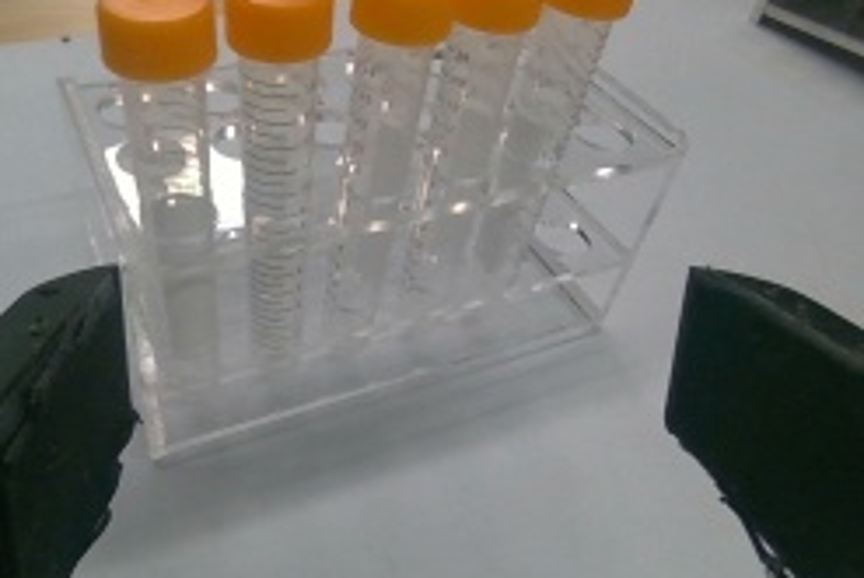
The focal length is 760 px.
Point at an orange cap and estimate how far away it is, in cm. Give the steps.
Location: (155, 12)
Edge pixels: (99, 29), (215, 29)
Size in pixels = 215 − 99 = 116 px
Physical size ≈ 2.0 cm
Distance = focal length × physical size ÷ size in pixels = 760 × 2.0 ÷ 116 = 13.1 cm
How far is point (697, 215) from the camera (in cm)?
30.4
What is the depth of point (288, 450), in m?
0.213
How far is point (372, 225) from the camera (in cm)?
18.1
